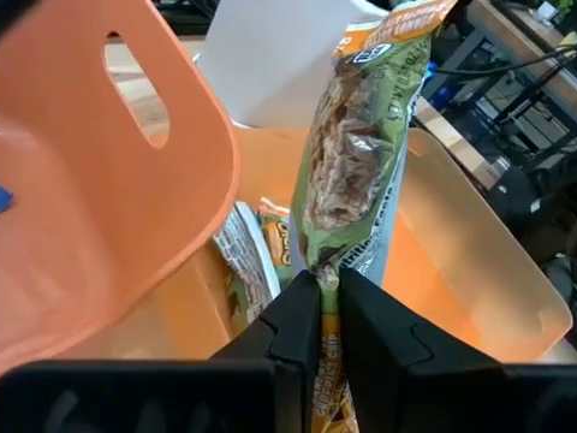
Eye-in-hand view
In this image, the depth of the spot at pixel x=372, y=30 is roughly 0.10 m.
The spot at pixel x=82, y=48 is at a depth of 0.18 m.
The camera's distance to the spot at pixel x=46, y=179 comes out to 0.22 m.
